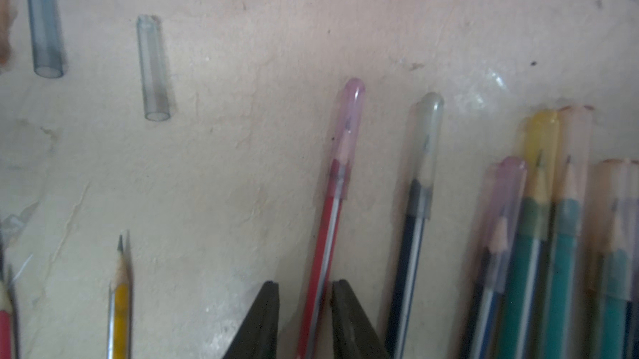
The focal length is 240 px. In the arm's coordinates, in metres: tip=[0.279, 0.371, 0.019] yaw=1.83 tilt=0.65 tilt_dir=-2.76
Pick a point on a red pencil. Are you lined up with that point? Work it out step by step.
Red pencil: pixel (324, 246)
Where the gripper would land, going straight down: (307, 298)
Offset right in the image ≈ 0.007 m
Offset up in the image ≈ 0.019 m
Image right, in the arm's axes = (cos(yaw), sin(yaw)) = (cos(1.83), sin(1.83)) = (-0.256, 0.967)
Image up, in the arm's axes = (-sin(yaw), cos(yaw)) = (-0.967, -0.256)
Move = offset right * image right + offset up * image up = 0.007 * (-0.256, 0.967) + 0.019 * (-0.967, -0.256) = (-0.020, 0.002) m
Goal = tip + move = (0.279, 0.371) + (-0.020, 0.002) = (0.259, 0.373) m
Distance to move = sqrt((-0.020)^2 + 0.002^2) = 0.02010 m
Lined up (within 0.02 m)? 0.02010 >= 0.02, so no
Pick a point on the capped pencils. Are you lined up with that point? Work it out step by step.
Capped pencils: pixel (562, 246)
Where the gripper would land, going straight down: (307, 298)
Offset right in the image ≈ 0.095 m
Offset up in the image ≈ 0.021 m
Image right, in the arm's axes = (cos(yaw), sin(yaw)) = (cos(1.83), sin(1.83)) = (-0.256, 0.967)
Image up, in the arm's axes = (-sin(yaw), cos(yaw)) = (-0.967, -0.256)
Move = offset right * image right + offset up * image up = 0.095 * (-0.256, 0.967) + 0.021 * (-0.967, -0.256) = (-0.045, 0.086) m
Goal = tip + move = (0.279, 0.371) + (-0.045, 0.086) = (0.234, 0.457) m
Distance to move = sqrt((-0.045)^2 + 0.086^2) = 0.097 m
Lined up (within 0.02 m)? 0.097 >= 0.02, so no
